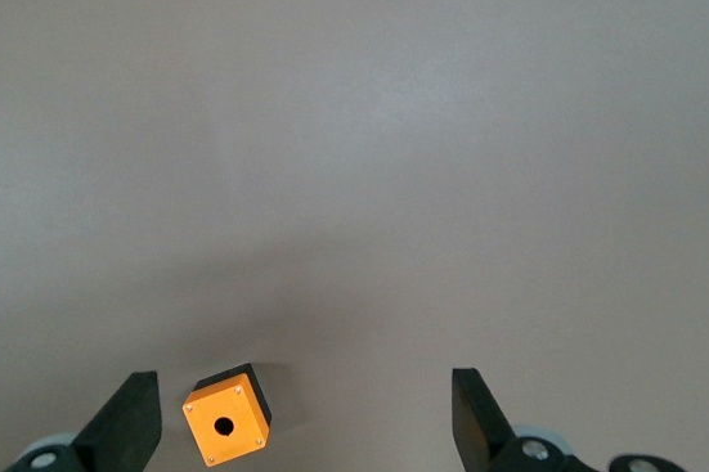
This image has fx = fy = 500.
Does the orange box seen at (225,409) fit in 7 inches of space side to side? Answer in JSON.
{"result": true}
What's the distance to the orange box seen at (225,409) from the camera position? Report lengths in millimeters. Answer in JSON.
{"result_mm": 551}
